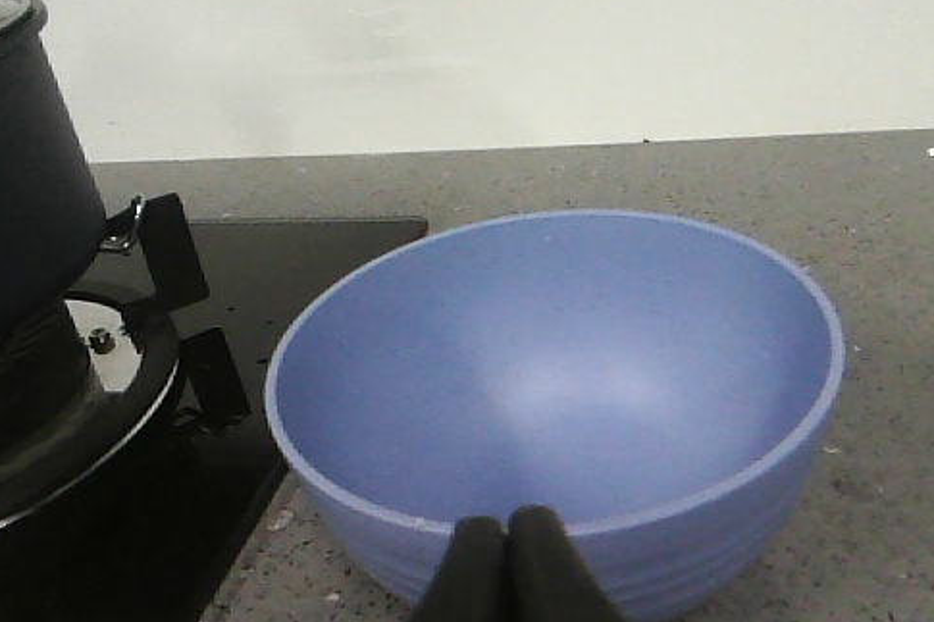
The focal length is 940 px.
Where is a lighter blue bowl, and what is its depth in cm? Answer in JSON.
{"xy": [628, 370], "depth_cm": 31.6}
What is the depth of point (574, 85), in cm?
54.8
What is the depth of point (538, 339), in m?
0.322
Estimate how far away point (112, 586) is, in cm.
28.7
